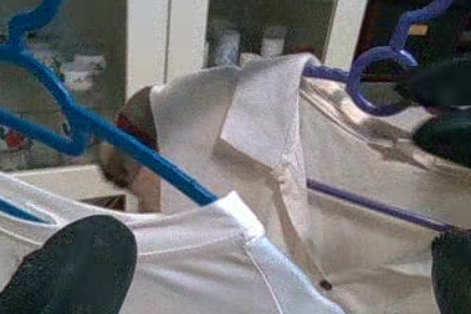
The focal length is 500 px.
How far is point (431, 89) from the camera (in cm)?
26.5
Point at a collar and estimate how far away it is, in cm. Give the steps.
Pixel: (264, 108)
Opposite edges: (249, 156), (283, 56)
Apparent size = √((283 − 249)² + (156 − 56)²) = 106 px
Actual size ≈ 7.3 cm
Distance = focal length × actual size ÷ apparent size = 500 × 7.3 ÷ 106 = 34.4 cm
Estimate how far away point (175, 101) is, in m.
0.38
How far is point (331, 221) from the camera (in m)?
0.38
